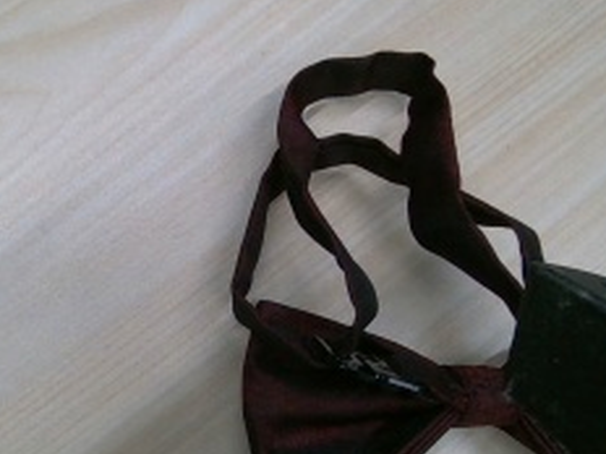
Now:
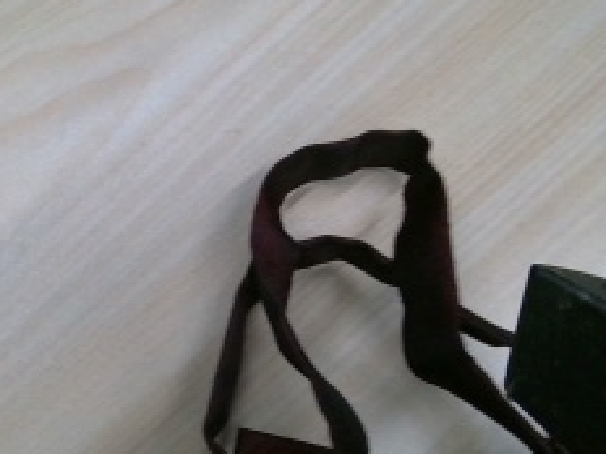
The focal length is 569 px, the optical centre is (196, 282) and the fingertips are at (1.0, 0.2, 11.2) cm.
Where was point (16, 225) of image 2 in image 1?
[61, 120]
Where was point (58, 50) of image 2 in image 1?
out of view
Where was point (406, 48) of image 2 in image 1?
out of view
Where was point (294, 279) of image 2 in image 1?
[312, 178]
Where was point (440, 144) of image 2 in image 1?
[441, 71]
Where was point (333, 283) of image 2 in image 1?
[345, 184]
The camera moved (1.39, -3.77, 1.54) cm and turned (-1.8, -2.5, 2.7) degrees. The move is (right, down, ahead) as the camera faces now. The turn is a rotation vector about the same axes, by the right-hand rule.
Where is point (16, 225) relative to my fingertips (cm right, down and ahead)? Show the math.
In image 1: (61, 120)
Lens distortion: small
With the camera's turn undone = (61, 120) rotated by (1.8, 2.5, -2.7) degrees = (78, 108)
Shift in y = 108 - 225 = -117 px
Pixels from centre = 108 - 282 = -174 px
Depth = (focal length * move down - pixels from centre * move ahead) / shift = (569 * (-3.77) - (-174) * 1.54) / (-117) = (-2145.13 - (-267.96)) / (-117) = -1877.17 / (-117) = 16.0 cm
Right of the camera = (x - centre x) * depth / focal length = (16 - 196) * 16.0 / 569 = -5.1 cm
Down from the camera = (y - centre y) * depth / focal length = (225 - 282) * 16.0 / 569 = -1.6 cm
From the fingertips = (right, down, depth) - fingertips = (-5.1, -1.6, 16.0) - (1.0, 0.2, 11.2) = (-6.1, -1.8, 4.8) cm
Would closing now pinch that exact spot? no
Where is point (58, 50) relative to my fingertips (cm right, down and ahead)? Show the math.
In image 1: out of view, so can't triangulate
Depth by eye ~ 17.0 cm
Right of the camera = (x - centre x) * depth / focal length = (58 - 196) * 17.0 / 569 = -4.1 cm
Down from the camera = (y - centre y) * depth / focal length = (50 - 282) * 17.0 / 569 = -6.9 cm
From the fingertips = (right, down, depth) - fingertips = (-4.1, -6.9, 17.0) - (1.0, 0.2, 11.2) = (-5.1, -7.1, 5.8) cm
Would closing now pinch that exact spot? no
